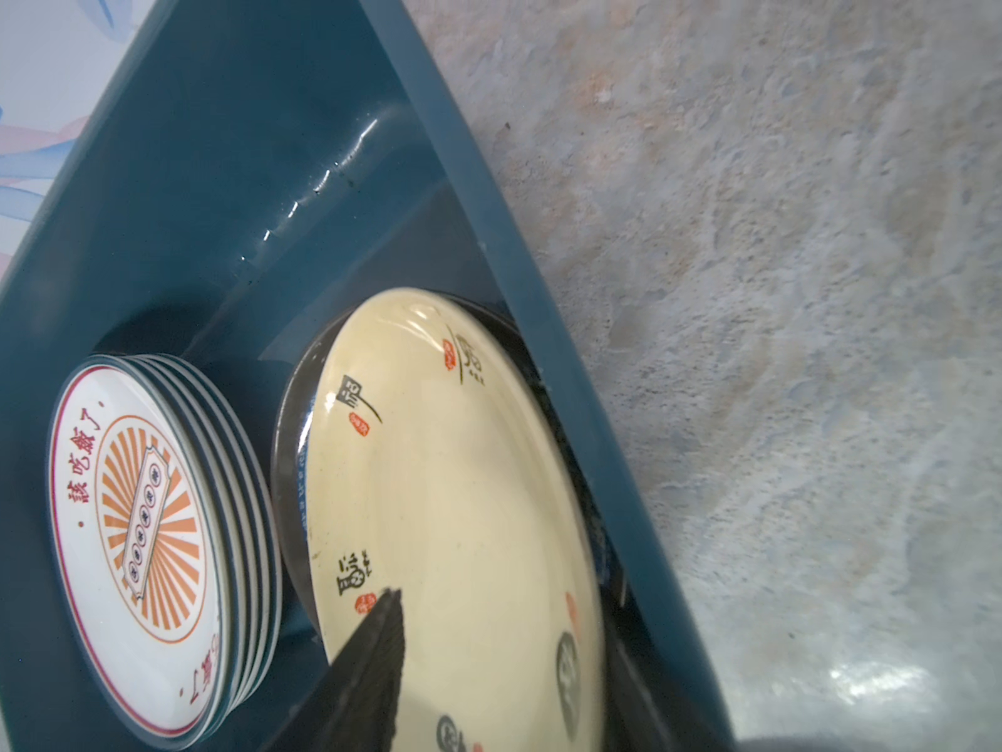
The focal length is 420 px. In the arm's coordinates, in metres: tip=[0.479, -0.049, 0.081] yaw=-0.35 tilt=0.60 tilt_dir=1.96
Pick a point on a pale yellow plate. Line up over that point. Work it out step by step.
Pale yellow plate: at (441, 499)
Spot straight below the gripper: (582, 519)
Gap right in the picture ≈ -0.035 m
Gap up in the picture ≈ 0.013 m
Picture right, in the arm's axes = (cos(yaw), sin(yaw)) = (cos(-0.35), sin(-0.35)) = (0.939, -0.343)
Picture up, in the arm's axes = (-sin(yaw), cos(yaw)) = (0.343, 0.939)
Move = gap right * picture right + gap up * picture up = -0.035 * (0.939, -0.343) + 0.013 * (0.343, 0.939) = (-0.028, 0.024) m
New position = tip + move = (0.479, -0.049) + (-0.028, 0.024) = (0.451, -0.025) m
Distance to move = sqrt((-0.028)^2 + 0.024^2) = 0.037 m
Lined up already (within 0.02 m)? 0.037 >= 0.02, so no
